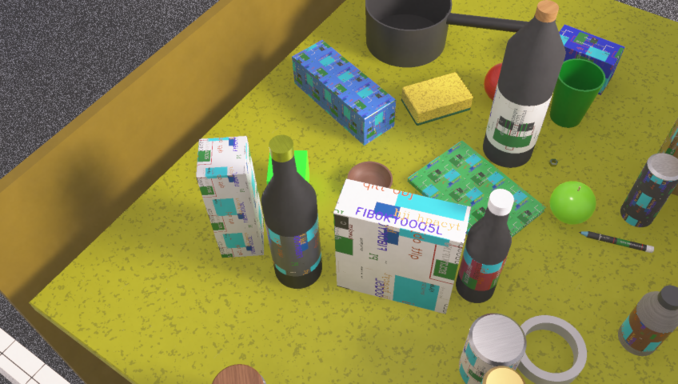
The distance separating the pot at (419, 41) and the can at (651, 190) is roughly fifty centimetres.
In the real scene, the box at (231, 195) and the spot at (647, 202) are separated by sixty-four centimetres, point to point.
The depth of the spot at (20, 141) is two hundred forty-one centimetres.
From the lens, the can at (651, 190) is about ninety-nine centimetres away.
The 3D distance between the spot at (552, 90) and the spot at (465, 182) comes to twenty-one centimetres.
